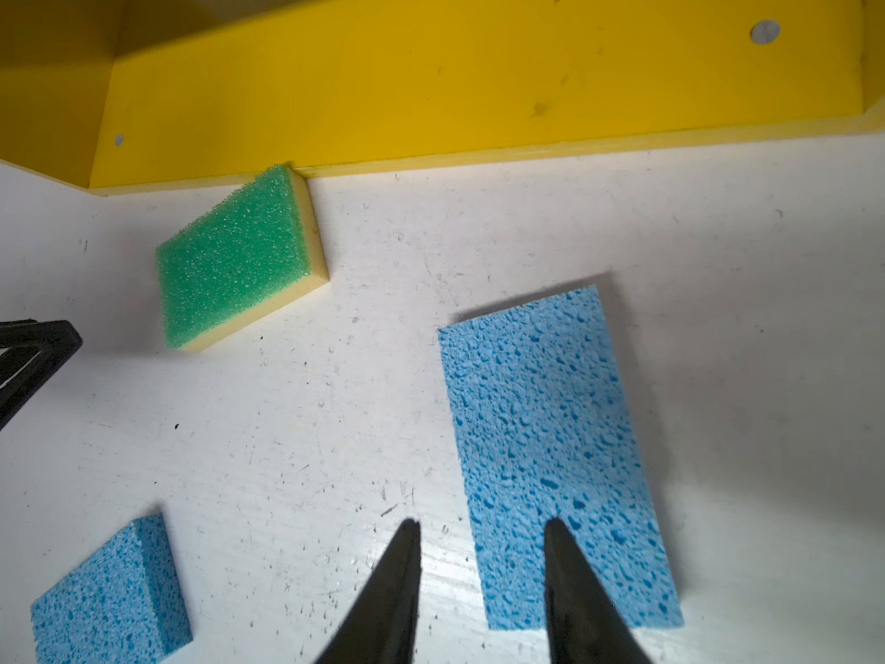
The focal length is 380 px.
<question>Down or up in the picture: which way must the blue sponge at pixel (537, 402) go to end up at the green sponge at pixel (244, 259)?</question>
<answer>up</answer>
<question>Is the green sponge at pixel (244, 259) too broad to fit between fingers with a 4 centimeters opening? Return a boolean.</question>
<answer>true</answer>
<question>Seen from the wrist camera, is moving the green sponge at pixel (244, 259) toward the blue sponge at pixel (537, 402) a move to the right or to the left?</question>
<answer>right</answer>
